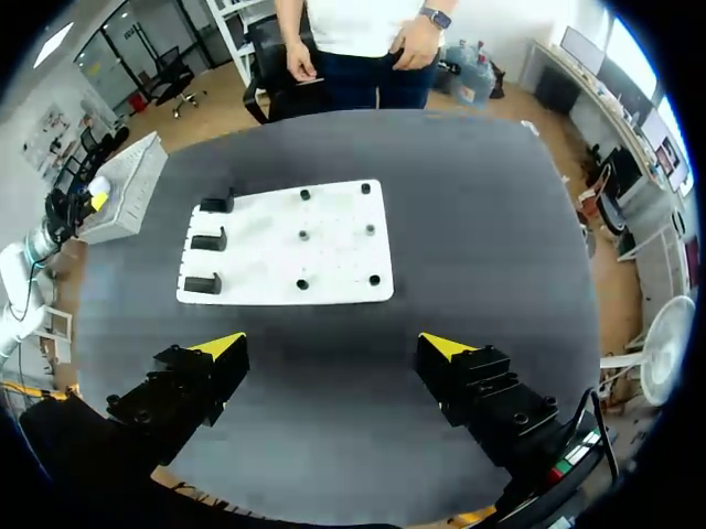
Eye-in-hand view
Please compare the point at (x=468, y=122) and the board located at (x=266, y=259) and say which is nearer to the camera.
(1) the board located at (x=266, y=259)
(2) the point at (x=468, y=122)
(1) the board located at (x=266, y=259)

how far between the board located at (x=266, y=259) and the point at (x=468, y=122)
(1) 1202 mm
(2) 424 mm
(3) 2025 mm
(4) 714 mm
(2) 424 mm

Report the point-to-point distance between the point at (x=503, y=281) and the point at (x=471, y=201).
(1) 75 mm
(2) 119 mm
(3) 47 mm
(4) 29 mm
(2) 119 mm

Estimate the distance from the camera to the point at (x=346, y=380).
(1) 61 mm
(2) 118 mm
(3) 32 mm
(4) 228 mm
(4) 228 mm

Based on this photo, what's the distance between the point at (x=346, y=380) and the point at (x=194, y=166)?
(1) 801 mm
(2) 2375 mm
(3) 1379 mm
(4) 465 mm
(4) 465 mm

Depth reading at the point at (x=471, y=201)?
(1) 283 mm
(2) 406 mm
(1) 283 mm

